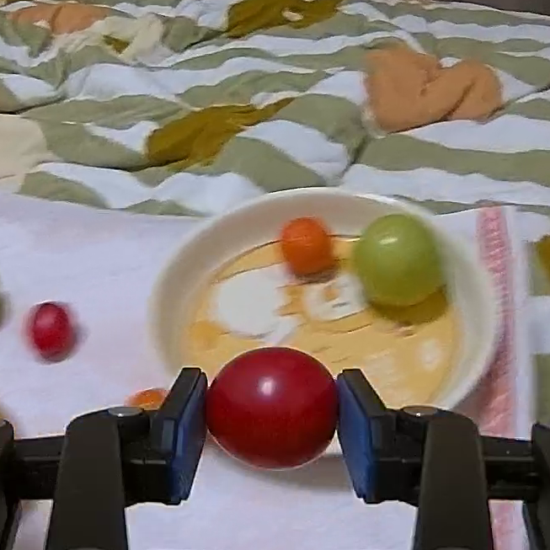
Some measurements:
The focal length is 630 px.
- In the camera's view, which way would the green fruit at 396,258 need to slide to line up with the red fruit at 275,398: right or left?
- left
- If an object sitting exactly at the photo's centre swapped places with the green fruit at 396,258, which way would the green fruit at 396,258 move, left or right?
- left
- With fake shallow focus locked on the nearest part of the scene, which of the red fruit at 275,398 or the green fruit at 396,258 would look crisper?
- the red fruit
